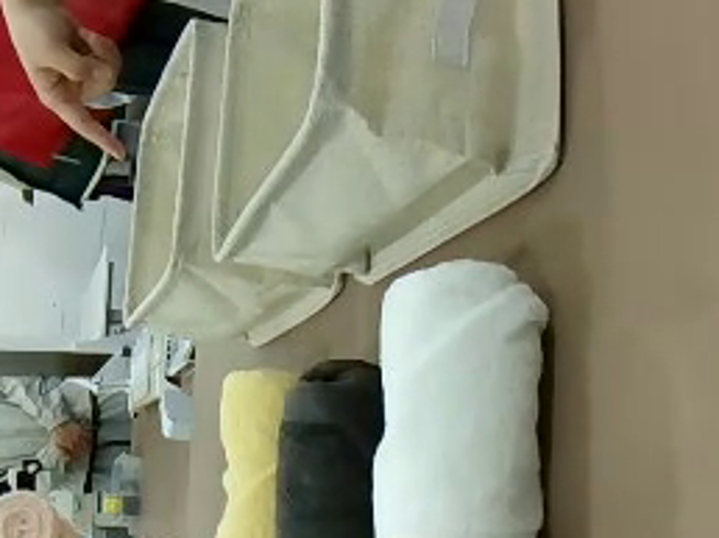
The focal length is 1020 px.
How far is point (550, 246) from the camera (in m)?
0.503
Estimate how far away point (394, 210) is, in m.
0.554
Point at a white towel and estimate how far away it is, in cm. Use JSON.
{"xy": [458, 475], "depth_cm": 44.5}
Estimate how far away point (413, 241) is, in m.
0.622
